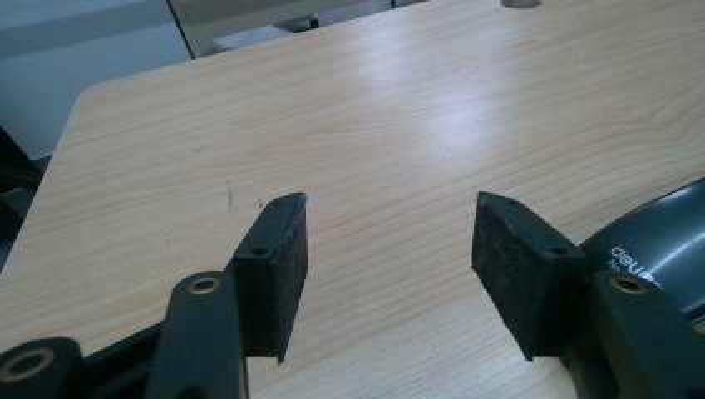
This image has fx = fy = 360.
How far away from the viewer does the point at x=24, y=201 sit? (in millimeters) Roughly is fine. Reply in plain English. I'd say 1238 millimeters.
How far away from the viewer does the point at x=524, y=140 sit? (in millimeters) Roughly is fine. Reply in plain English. I'd say 269 millimeters.
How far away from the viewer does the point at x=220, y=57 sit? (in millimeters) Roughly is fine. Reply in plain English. I'd say 450 millimeters.
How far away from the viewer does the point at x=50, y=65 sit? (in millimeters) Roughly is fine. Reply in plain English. I'd say 1142 millimeters.
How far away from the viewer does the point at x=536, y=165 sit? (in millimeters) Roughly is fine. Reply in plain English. I'd say 249 millimeters.
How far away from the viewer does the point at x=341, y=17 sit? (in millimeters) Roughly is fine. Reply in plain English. I'd say 2040 millimeters.
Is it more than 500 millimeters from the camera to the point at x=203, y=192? no
